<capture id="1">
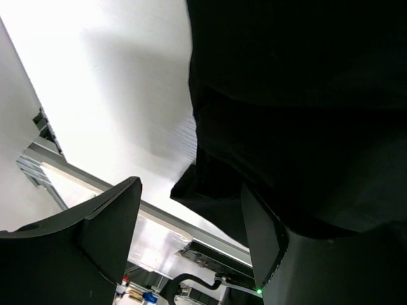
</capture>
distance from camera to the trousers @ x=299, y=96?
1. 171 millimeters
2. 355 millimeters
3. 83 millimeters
3
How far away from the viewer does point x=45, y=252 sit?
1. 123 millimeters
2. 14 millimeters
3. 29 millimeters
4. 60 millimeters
4
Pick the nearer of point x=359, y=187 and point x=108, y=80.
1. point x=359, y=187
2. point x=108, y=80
1
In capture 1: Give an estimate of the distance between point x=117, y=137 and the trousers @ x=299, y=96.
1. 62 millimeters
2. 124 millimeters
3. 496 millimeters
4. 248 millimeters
2
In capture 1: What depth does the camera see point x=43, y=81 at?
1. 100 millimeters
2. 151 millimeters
2
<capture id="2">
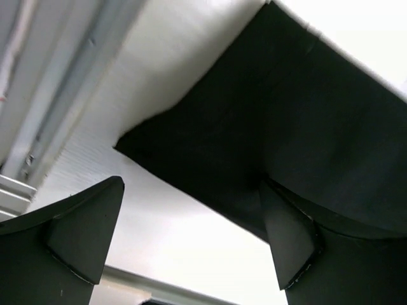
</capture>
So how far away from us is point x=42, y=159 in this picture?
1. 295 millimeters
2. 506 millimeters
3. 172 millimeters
3
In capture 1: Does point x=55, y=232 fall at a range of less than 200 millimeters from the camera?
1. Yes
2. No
1
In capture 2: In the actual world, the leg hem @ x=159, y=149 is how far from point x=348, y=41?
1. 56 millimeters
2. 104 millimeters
2
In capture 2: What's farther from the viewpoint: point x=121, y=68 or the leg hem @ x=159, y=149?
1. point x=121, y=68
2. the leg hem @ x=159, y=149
2
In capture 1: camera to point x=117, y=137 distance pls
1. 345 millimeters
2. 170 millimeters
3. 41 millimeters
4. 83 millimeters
2
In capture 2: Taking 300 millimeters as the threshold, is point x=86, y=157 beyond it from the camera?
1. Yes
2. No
2
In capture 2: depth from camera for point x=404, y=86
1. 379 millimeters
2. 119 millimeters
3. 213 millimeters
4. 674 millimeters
2
